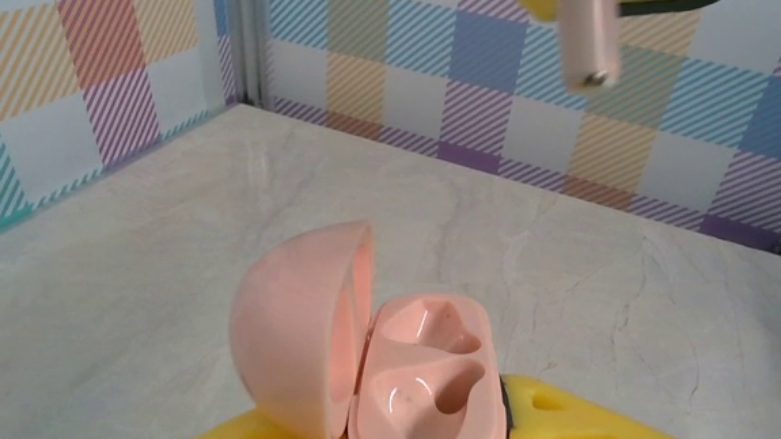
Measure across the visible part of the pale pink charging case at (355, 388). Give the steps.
Physical size ≈ 3.3 cm
Endpoints: (257, 405), (496, 364)
Size in the image = √((496 - 257)² + (405 - 364)²) = 242 px
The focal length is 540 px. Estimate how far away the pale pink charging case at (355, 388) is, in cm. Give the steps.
Depth = focal length · physical size / size in the image = 540 · 3.3 / 242 = 7.4 cm
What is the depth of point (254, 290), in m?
0.066
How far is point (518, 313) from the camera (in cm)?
45.5
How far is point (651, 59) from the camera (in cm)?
59.1
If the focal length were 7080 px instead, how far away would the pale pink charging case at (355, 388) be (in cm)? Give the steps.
Depth = focal length · physical size / size in the image = 7080 · 3.3 / 242 = 96.5 cm
